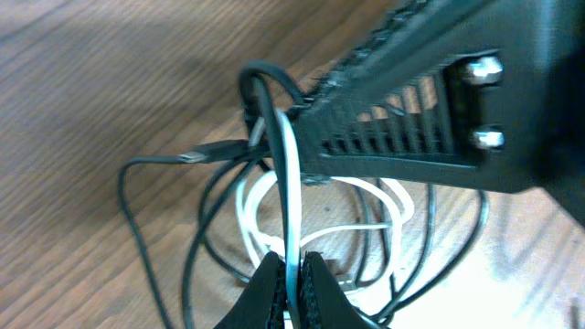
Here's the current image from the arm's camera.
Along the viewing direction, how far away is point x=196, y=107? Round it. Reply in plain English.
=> In this image, the depth of point x=196, y=107 is roughly 10 inches.
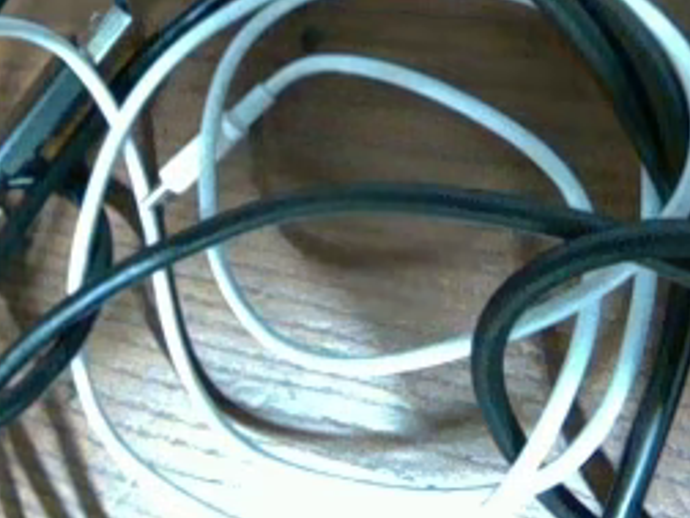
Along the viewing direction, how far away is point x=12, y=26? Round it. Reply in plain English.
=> In this image, the depth of point x=12, y=26 is roughly 6 inches.
